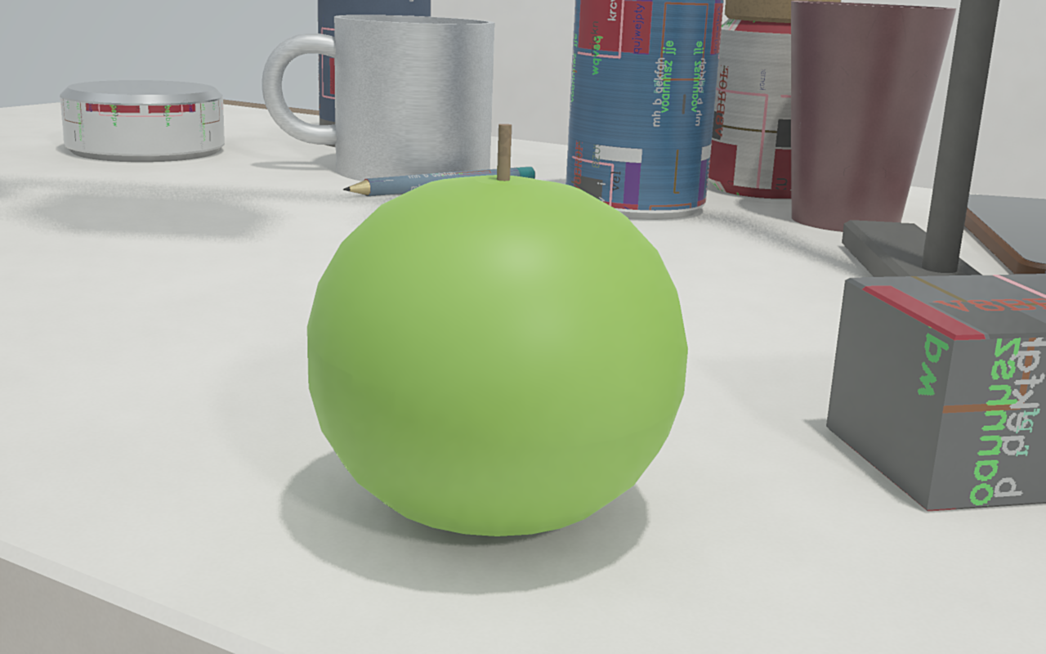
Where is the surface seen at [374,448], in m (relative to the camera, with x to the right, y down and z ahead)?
(-0.025, 0.021, 0.195)

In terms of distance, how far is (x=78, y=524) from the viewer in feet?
0.713

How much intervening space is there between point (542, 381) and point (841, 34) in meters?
0.340

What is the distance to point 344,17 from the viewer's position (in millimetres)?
587

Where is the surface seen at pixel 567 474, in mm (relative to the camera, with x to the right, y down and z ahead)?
(8, 25, 193)

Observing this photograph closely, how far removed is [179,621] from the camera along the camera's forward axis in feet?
0.619

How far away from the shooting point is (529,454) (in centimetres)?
18.8

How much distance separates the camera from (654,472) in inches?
9.87

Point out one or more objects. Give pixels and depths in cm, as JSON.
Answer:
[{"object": "cup", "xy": [860, 106], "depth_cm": 47.9}, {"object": "can", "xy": [142, 120], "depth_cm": 59.0}]

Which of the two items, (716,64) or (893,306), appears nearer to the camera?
(893,306)

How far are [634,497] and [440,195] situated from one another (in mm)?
79

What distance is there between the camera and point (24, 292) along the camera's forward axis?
36.3 cm

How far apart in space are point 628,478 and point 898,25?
329mm

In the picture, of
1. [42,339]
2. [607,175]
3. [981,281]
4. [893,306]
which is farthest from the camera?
[607,175]

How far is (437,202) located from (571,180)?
1.073ft

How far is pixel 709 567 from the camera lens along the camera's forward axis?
0.211 metres

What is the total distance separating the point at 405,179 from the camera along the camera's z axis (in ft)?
1.776

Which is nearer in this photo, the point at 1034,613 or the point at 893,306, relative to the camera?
the point at 1034,613
